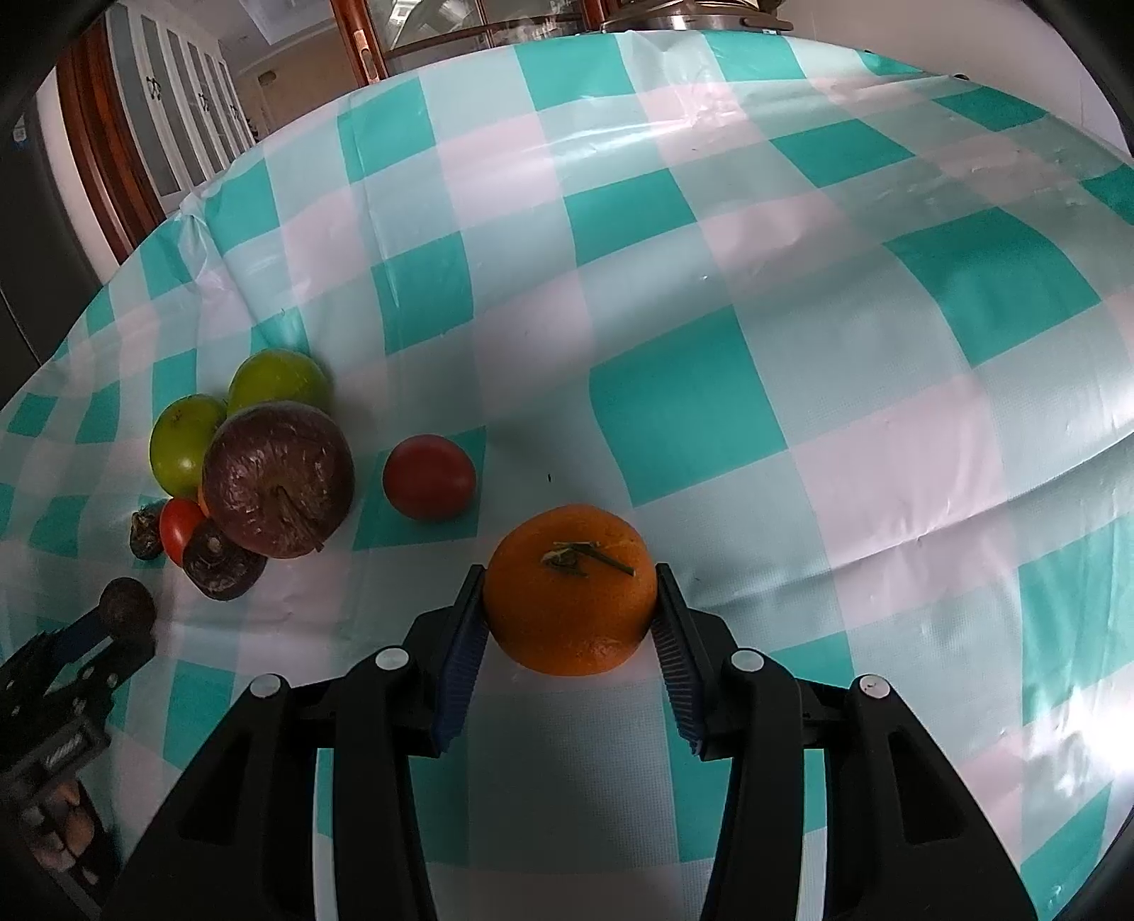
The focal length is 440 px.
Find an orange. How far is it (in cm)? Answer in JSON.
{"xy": [560, 621], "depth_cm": 9.4}
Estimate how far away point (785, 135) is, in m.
0.152
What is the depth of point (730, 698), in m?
0.069
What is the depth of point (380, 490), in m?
0.181
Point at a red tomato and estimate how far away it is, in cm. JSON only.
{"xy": [427, 475], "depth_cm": 14.8}
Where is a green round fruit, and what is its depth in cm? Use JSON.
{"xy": [269, 375], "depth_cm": 17.7}
